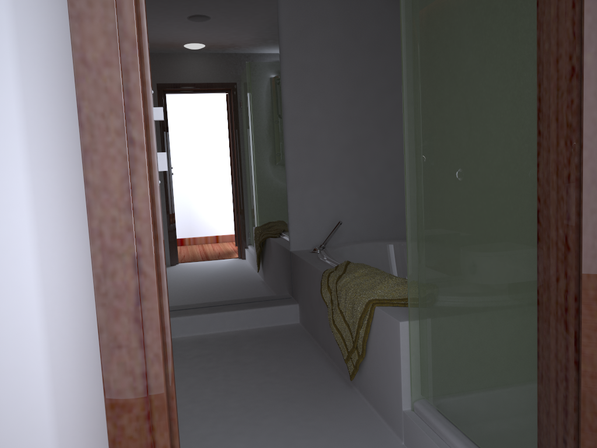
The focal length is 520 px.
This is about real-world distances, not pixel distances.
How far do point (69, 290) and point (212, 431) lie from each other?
1486 millimetres

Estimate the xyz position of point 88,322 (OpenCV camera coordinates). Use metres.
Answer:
(-0.30, 0.14, 0.73)

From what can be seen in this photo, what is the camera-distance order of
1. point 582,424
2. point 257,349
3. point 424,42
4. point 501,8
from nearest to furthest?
point 582,424 → point 501,8 → point 424,42 → point 257,349

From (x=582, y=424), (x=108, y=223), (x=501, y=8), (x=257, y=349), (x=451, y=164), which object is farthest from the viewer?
(x=257, y=349)

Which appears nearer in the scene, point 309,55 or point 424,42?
point 424,42

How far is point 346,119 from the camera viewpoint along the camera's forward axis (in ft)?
11.6

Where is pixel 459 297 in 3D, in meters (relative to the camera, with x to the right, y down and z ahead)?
(0.48, 0.22, 1.53)

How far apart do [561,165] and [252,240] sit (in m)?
2.65

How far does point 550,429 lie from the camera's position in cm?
99

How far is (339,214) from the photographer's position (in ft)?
11.8

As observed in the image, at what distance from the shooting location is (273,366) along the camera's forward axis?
8.76 feet

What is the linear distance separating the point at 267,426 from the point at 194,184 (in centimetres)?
175

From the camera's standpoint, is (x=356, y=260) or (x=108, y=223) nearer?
(x=108, y=223)

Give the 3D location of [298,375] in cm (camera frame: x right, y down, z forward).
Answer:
(0, 74, 253)

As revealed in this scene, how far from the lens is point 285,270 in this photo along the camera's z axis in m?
3.51

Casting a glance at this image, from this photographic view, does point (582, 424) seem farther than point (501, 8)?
No

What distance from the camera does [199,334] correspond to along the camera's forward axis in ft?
10.7

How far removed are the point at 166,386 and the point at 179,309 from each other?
2708 mm

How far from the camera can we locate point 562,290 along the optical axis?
3.05ft

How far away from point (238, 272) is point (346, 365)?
121cm

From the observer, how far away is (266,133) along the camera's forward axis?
340 centimetres

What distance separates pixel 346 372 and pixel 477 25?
5.55ft

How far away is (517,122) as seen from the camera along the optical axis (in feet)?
3.99
